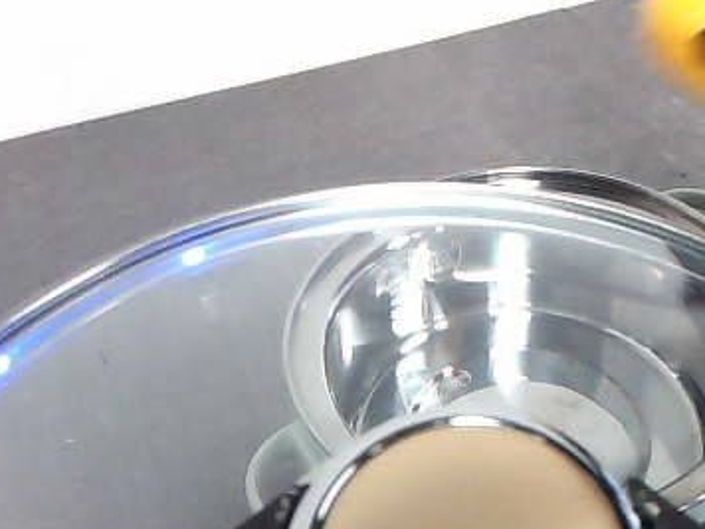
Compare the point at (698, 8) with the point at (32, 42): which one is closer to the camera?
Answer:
Closer: the point at (698, 8)
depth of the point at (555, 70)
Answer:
83 centimetres from the camera.
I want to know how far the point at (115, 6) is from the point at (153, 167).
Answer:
13 centimetres or so.
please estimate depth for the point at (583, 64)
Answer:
The point at (583, 64) sits about 84 centimetres away.
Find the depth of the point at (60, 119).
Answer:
Roughly 83 centimetres from the viewpoint.
